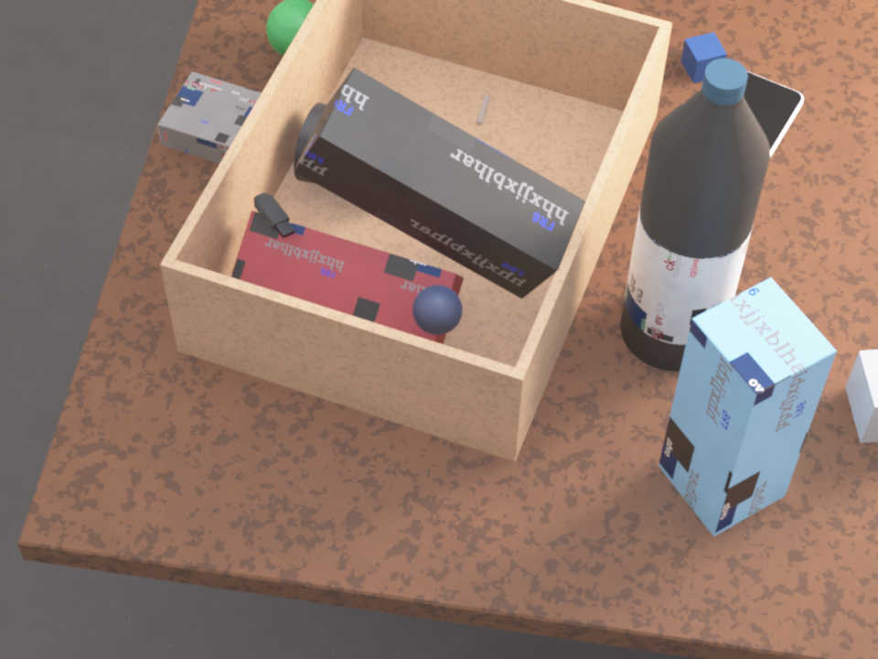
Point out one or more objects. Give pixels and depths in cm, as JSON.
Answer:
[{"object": "box", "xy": [206, 116], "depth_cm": 154.2}]

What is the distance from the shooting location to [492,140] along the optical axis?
156.5 cm

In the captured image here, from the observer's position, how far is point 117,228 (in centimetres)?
227.9

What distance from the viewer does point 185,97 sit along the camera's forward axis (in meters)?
1.556

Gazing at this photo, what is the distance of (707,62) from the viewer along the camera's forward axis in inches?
62.77

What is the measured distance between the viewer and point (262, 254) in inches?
55.42

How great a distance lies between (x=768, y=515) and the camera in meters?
1.347

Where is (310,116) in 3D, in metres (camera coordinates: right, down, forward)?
(-0.112, -0.185, 1.484)

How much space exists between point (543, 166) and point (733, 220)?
0.316m

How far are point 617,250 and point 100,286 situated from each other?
94.1 centimetres

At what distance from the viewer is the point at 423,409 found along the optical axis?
4.464 feet

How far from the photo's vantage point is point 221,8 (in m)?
1.663

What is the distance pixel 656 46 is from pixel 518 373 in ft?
1.193

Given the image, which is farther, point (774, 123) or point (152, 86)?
point (152, 86)

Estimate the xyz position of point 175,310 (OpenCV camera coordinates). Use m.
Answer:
(-0.214, -0.015, 1.381)

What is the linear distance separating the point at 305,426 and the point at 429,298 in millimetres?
153

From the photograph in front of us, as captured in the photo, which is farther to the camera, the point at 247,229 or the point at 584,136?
the point at 584,136

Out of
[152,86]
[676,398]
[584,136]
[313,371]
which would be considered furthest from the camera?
[152,86]
